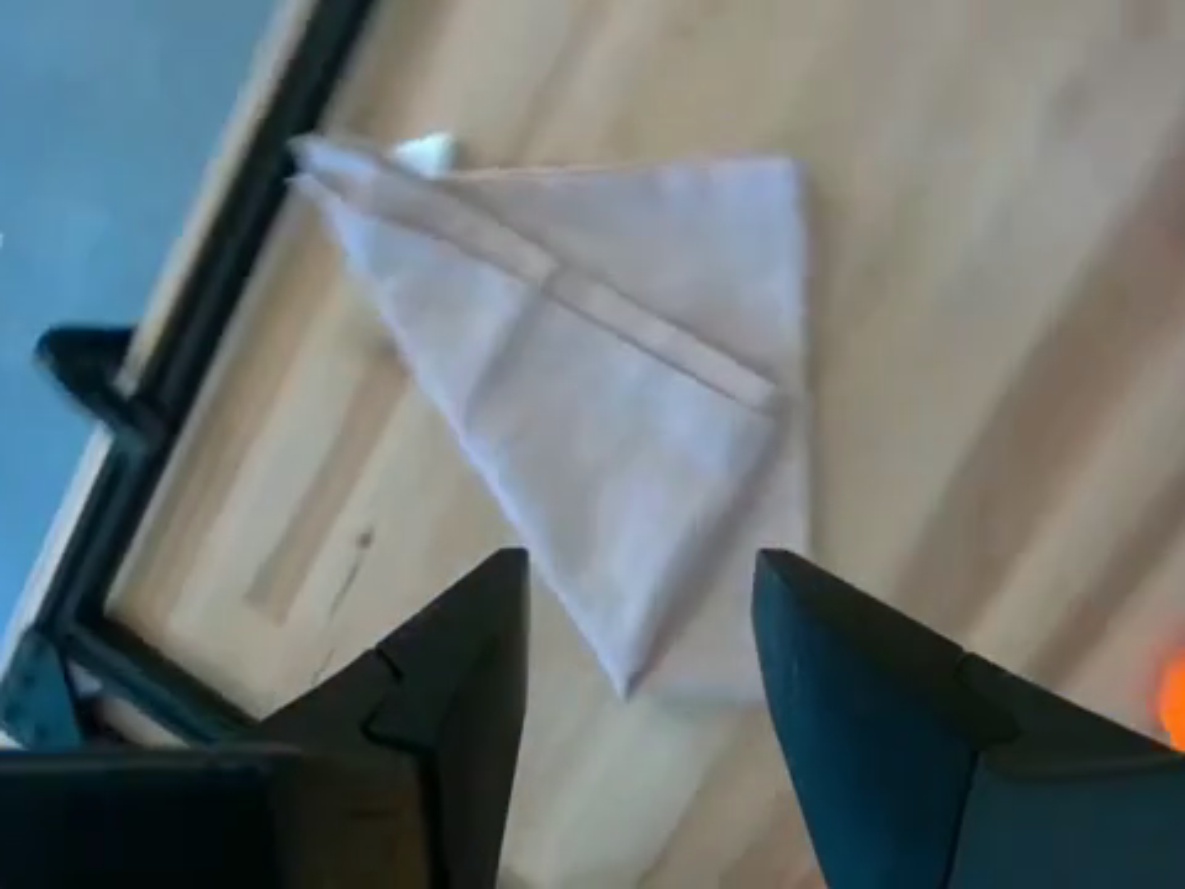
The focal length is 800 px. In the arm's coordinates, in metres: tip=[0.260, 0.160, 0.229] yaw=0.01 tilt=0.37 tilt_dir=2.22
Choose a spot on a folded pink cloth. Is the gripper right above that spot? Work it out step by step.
Folded pink cloth: pixel (601, 344)
Where the gripper would land: (737, 469)
Gap right in the image ~ -0.058 m
Gap up in the image ~ 0.054 m
Image right, in the arm's axes = (cos(yaw), sin(yaw)) = (cos(0.01), sin(0.01)) = (1.000, 0.010)
Image up, in the arm's axes = (-sin(yaw), cos(yaw)) = (-0.010, 1.000)
Move = gap right * image right + gap up * image up = -0.058 * (1.000, 0.010) + 0.054 * (-0.010, 1.000) = (-0.059, 0.053) m
Goal = tip + move = (0.260, 0.160) + (-0.059, 0.053) = (0.201, 0.213) m
Length of the move = sqrt((-0.059)**2 + 0.053**2) = 0.079 m
Lined up (within 0.02 m)? 0.079 >= 0.02, so no
